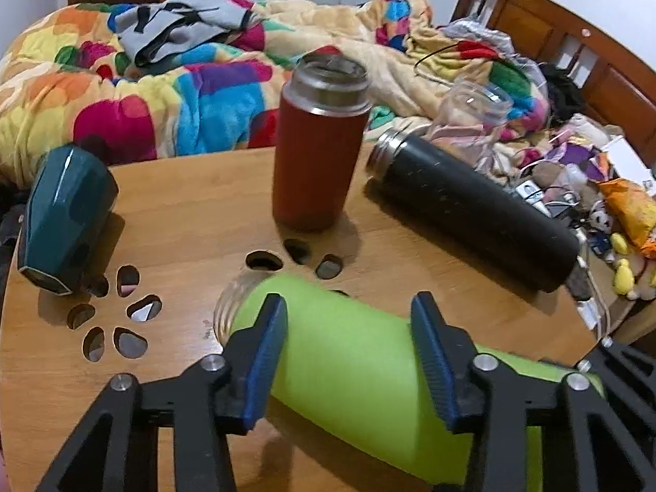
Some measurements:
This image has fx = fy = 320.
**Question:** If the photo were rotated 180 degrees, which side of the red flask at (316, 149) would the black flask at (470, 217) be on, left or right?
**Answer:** left

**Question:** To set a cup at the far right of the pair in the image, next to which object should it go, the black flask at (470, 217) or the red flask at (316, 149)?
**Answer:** the black flask

